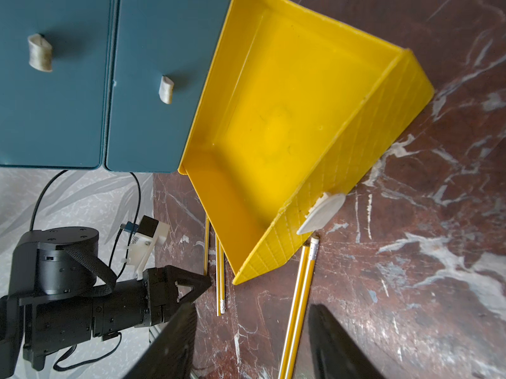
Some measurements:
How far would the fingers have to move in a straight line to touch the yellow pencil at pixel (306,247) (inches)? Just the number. 4.7
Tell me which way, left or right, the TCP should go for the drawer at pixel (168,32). left
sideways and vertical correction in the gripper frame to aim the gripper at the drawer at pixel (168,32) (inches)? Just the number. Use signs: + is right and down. (-2.5, -4.5)
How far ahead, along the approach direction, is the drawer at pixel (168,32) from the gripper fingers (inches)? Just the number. 5.1
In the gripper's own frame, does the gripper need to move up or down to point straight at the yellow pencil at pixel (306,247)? down
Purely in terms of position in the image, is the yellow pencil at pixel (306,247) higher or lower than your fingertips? higher
